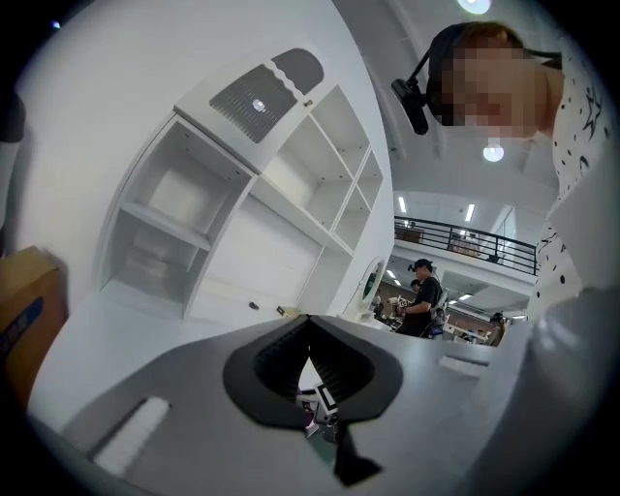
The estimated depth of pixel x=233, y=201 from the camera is 391 millimeters.
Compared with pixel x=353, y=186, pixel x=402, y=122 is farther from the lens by 2345 millimeters.
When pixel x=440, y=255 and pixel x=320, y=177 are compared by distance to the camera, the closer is pixel x=320, y=177.
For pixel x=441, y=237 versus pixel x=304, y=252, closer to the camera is pixel x=304, y=252.
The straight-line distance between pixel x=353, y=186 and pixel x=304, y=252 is 485 millimeters.
